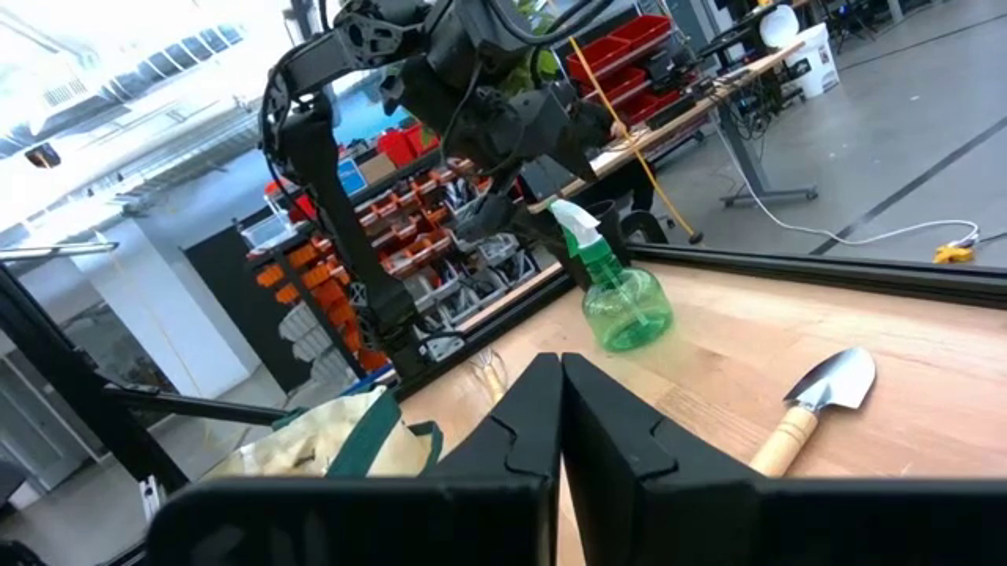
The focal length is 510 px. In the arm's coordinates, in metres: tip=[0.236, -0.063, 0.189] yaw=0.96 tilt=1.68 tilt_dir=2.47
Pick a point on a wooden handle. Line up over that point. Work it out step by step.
Wooden handle: pixel (781, 448)
Where the gripper would land: below the picture
Offset right in the picture ≈ 0.073 m
Offset up in the picture ≈ 0.168 m
Picture right, in the arm's axes = (cos(yaw), sin(yaw)) = (cos(0.96), sin(0.96)) = (0.574, 0.819)
Picture up, in the arm's axes = (-sin(yaw), cos(yaw)) = (-0.819, 0.574)
Move = offset right × picture right + offset up × picture up = 0.073 × (0.574, 0.819) + 0.168 × (-0.819, 0.574) = (-0.096, 0.156) m
Goal = tip + move = (0.236, -0.063) + (-0.096, 0.156) = (0.140, 0.093) m
Distance to move = √((-0.096)² + 0.156²) = 0.183 m
Lined up before moving (within 0.02 m)? 0.183 ≥ 0.02, so no
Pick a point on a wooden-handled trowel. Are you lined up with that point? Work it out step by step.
Wooden-handled trowel: pixel (837, 382)
Where the gripper would land: below the picture
Offset right in the picture ≈ 0.131 m
Offset up in the picture ≈ 0.204 m
Picture right, in the arm's axes = (cos(yaw), sin(yaw)) = (cos(0.96), sin(0.96)) = (0.574, 0.819)
Picture up, in the arm's axes = (-sin(yaw), cos(yaw)) = (-0.819, 0.574)
Move = offset right × picture right + offset up × picture up = 0.131 × (0.574, 0.819) + 0.204 × (-0.819, 0.574) = (-0.092, 0.224) m
Goal = tip + move = (0.236, -0.063) + (-0.092, 0.224) = (0.144, 0.161) m
Distance to move = √((-0.092)² + 0.224²) = 0.242 m
Lined up (within 0.02 m)? 0.242 ≥ 0.02, so no
